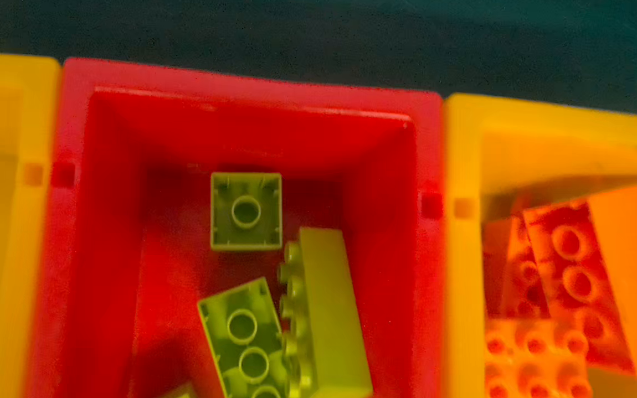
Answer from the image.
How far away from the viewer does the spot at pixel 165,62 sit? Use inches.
Around 7.5 in.
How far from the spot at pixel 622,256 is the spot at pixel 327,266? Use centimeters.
It comes to 11.1 cm.
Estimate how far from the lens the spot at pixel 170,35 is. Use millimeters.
I'd estimate 193 mm.
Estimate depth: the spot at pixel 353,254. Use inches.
It's 6.7 in away.
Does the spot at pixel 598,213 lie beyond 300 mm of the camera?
nope
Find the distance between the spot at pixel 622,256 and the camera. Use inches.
Roughly 6.5 in from the viewpoint.
